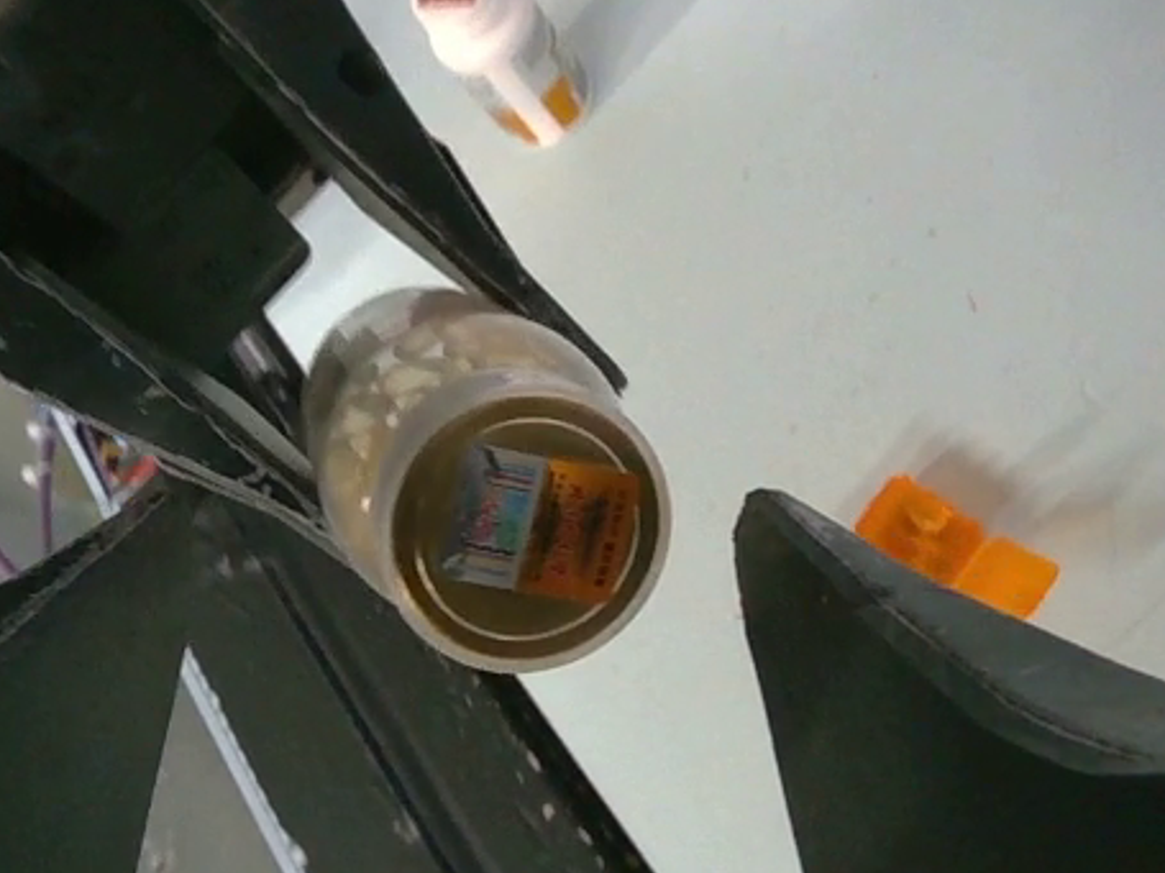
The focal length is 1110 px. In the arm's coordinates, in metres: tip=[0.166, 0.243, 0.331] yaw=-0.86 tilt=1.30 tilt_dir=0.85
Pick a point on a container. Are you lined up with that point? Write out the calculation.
Container: pixel (487, 469)
Where the gripper would land if lowered straight down: (466, 504)
Error right in the image ≈ 0.008 m
Error up in the image ≈ 0.001 m
Image right, in the arm's axes = (cos(yaw), sin(yaw)) = (cos(-0.86), sin(-0.86)) = (0.652, -0.758)
Image up, in the arm's axes = (-sin(yaw), cos(yaw)) = (0.758, 0.652)
Move = error right × image right + error up × image up = 0.008 × (0.652, -0.758) + 0.001 × (0.758, 0.652) = (0.006, -0.005) m
Goal = tip + move = (0.166, 0.243) + (0.006, -0.005) = (0.172, 0.238) m
Distance to move = √(0.006² + (-0.005)²) = 0.008 m
Lined up (within 0.02 m)? 0.008 < 0.02, so yes
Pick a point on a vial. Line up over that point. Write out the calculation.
Vial: pixel (495, 39)
Where the gripper would land if lowered straight down: (466, 504)
Error right in the image ≈ -0.101 m (as if seen from straight overhead; perspective puts the point's pixel right of the landing spot)
Error up in the image ≈ 0.275 m
Image right, in the arm's axes = (cos(yaw), sin(yaw)) = (cos(-0.86), sin(-0.86)) = (0.652, -0.758)
Image up, in the arm's axes = (-sin(yaw), cos(yaw)) = (0.758, 0.652)
Move = error right × image right + error up × image up = -0.101 × (0.652, -0.758) + 0.275 × (0.758, 0.652) = (0.143, 0.256) m
Goal = tip + move = (0.166, 0.243) + (0.143, 0.256) = (0.309, 0.499) m
Distance to move = √(0.143² + 0.256²) = 0.293 m
Lined up before moving (within 0.02 m)? 0.293 ≥ 0.02, so no
